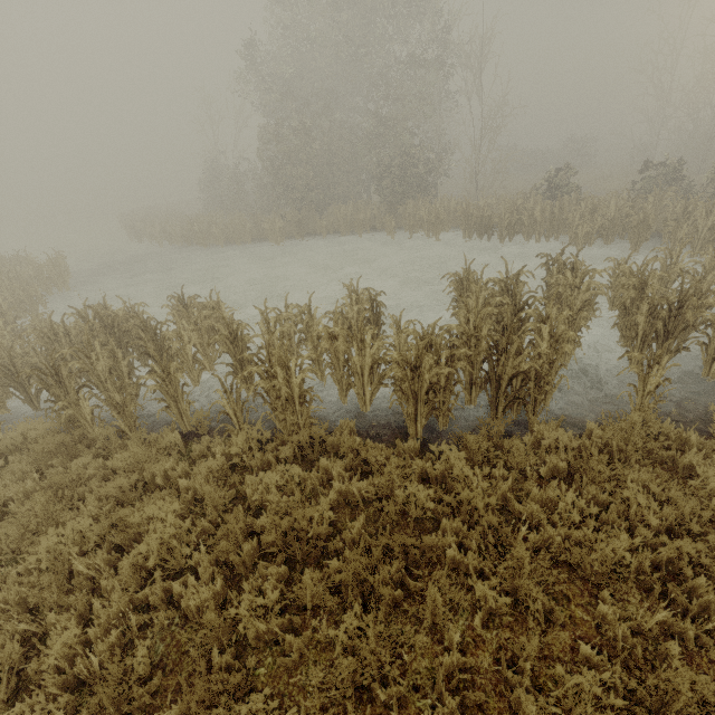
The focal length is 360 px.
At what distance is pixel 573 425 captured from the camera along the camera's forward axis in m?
6.02

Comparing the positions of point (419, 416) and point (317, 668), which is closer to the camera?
point (317, 668)

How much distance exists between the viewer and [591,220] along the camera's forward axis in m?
14.4

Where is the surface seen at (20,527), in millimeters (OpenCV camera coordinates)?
(-4693, 2374, 4980)

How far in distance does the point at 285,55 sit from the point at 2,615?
29807 millimetres

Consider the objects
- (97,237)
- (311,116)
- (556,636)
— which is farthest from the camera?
(97,237)

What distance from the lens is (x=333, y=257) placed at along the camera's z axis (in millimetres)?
18594

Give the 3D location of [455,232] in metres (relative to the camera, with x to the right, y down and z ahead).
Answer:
(5.46, -6.96, 19.98)

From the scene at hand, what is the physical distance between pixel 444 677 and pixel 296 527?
2.01 m

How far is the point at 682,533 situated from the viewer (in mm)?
3943

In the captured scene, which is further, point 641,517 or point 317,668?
point 641,517

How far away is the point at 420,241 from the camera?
63.2 feet

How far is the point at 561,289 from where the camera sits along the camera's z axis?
802 cm

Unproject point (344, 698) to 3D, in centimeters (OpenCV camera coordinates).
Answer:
(-12, 313, 328)

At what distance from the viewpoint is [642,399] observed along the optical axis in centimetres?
561

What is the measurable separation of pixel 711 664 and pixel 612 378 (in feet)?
16.1

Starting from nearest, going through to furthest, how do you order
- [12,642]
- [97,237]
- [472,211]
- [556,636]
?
1. [556,636]
2. [12,642]
3. [472,211]
4. [97,237]

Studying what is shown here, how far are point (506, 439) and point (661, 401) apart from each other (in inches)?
101

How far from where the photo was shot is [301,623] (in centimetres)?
385

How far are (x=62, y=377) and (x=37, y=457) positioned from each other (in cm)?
153

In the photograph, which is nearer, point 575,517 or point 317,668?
point 317,668

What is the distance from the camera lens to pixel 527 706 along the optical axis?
9.58ft
